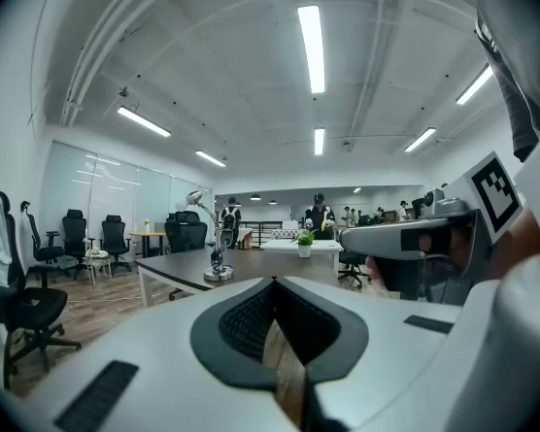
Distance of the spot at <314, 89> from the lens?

The depth of the spot at <314, 89> is 1.60 meters.

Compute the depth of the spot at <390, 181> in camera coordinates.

The spot at <390, 181> sits 4.14 meters from the camera.

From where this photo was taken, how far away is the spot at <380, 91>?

The distance between the camera and the spot at <380, 91> comes out to 1.89 meters.

